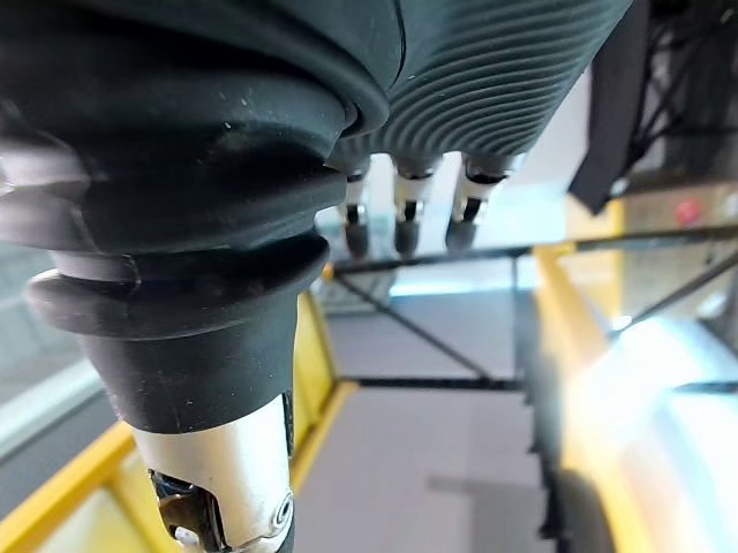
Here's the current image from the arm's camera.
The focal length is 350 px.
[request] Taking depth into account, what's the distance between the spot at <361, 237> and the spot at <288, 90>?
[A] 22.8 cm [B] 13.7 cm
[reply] B
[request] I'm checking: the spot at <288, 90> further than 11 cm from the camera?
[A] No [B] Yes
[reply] A
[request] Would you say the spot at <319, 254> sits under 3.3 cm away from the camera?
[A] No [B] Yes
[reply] A
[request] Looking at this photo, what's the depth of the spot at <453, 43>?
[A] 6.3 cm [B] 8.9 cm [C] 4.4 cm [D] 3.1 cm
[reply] A
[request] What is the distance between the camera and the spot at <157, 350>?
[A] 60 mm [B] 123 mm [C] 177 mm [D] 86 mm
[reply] A
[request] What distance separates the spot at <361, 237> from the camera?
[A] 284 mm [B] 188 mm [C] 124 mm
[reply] B
